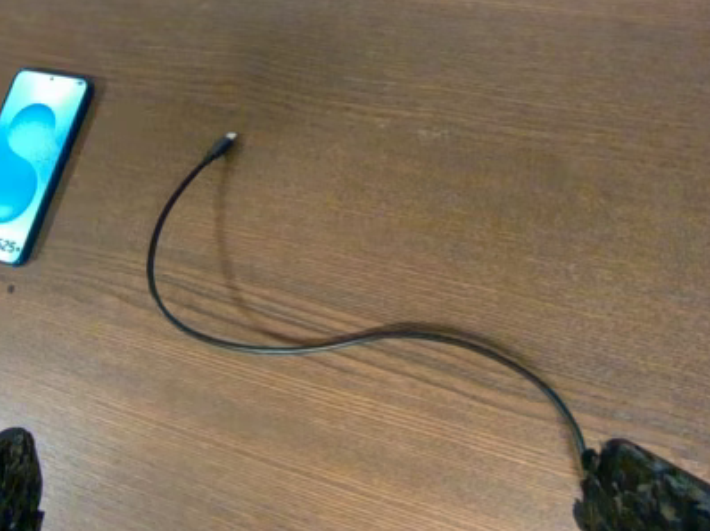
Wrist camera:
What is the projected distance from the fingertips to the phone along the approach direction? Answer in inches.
14.2
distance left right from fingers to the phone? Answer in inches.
left by 9.6
